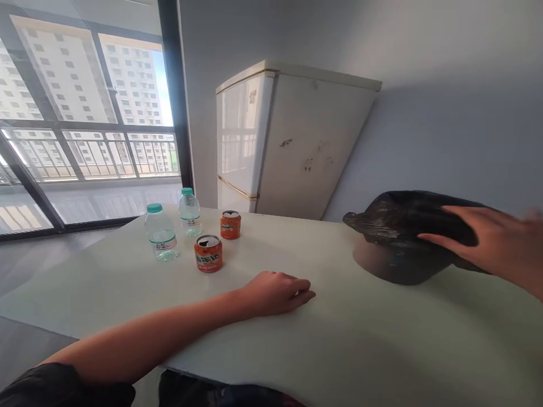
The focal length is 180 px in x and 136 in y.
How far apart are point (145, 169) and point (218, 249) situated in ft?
10.359

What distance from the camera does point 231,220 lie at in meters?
0.518

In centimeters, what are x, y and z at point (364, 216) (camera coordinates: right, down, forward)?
(22.3, 4.3, 49.6)

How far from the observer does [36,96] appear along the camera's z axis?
1.282 meters

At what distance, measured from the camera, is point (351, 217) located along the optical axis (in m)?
0.551

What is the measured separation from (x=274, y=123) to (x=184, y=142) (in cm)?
107.7

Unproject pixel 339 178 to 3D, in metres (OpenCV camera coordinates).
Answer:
(0.358, -0.186, 1.063)

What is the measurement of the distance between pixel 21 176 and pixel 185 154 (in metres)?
1.310

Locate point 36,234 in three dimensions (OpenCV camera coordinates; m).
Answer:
(-2.314, 0.410, 1.304)

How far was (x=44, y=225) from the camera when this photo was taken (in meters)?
3.050

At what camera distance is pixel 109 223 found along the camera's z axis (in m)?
1.194

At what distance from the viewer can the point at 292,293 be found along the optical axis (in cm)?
32.3

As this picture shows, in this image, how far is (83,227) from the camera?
1.201 m

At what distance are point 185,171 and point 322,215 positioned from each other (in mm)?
1305

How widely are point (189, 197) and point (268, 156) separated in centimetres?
39.9

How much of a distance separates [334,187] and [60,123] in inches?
115.16

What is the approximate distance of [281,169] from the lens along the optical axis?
0.814 metres

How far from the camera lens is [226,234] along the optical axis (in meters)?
0.540
